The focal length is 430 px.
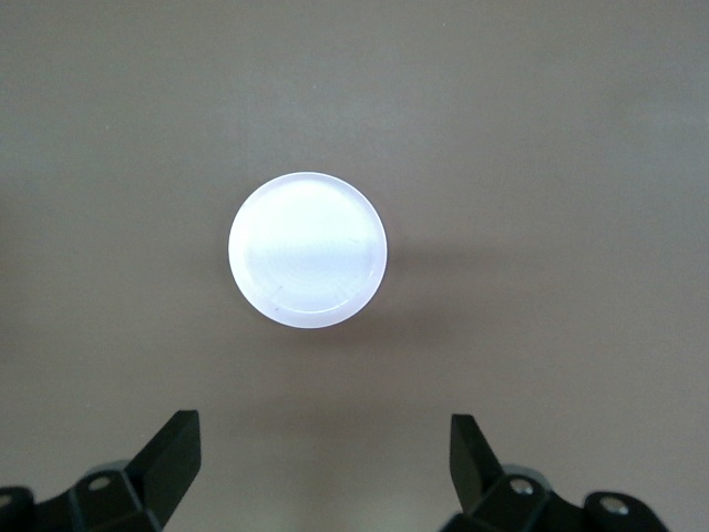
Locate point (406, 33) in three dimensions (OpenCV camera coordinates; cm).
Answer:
(5.4, -26.2, 47.6)

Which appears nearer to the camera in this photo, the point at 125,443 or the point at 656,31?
the point at 656,31

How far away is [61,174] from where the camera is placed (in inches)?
19.40

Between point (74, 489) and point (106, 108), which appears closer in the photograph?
point (74, 489)

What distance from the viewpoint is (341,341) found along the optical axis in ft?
1.778

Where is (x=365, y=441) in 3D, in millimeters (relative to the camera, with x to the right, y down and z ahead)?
(10, 231, 568)

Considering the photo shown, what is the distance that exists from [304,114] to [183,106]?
5.39 inches

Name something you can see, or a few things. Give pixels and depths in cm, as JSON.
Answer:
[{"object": "bare pink plate", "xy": [309, 249], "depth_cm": 51.5}]

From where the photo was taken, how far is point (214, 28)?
0.470 metres

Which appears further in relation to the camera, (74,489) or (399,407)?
(399,407)

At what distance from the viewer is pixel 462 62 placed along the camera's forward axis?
484 millimetres

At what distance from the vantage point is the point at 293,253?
51.4 cm

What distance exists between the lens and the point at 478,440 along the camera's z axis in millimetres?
127

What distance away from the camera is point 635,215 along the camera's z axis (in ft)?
1.715

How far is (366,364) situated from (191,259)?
0.252 meters

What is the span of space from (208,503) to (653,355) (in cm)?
62.5

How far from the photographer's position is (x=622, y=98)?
496 mm

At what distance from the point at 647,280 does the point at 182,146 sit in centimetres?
59.3
